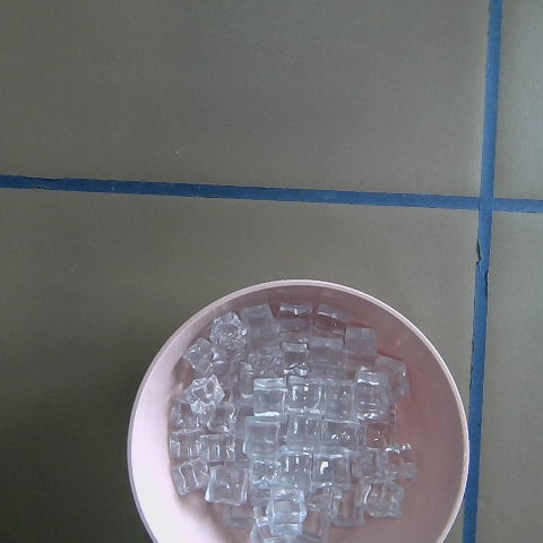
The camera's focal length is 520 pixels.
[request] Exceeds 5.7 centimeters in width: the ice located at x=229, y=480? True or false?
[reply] false
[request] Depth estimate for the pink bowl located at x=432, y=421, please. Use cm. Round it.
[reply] about 34 centimeters
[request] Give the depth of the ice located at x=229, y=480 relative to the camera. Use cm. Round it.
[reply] about 35 centimeters
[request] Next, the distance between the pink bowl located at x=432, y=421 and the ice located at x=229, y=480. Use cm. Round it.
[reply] about 14 centimeters
